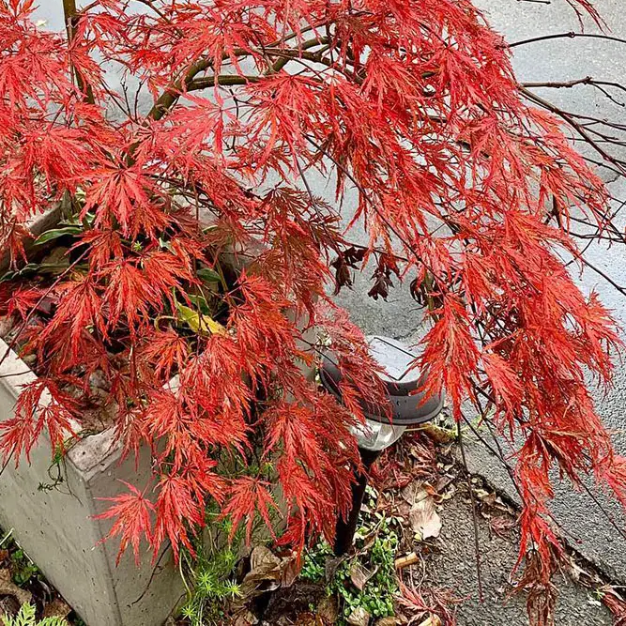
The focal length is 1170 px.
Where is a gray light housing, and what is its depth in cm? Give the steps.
Position in the image: (395, 385)
Edges: (328, 358), (438, 413)
Size in the image = sqrt((438 - 328)^2 + (413 - 358)^2) = 123 px
Physical size ≈ 12.5 cm
Depth = focal length * physical size / size in the image = 1170 * 12.5 / 123 = 118.9 cm
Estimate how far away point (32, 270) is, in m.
1.262
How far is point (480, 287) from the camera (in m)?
1.019
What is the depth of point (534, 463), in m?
1.086
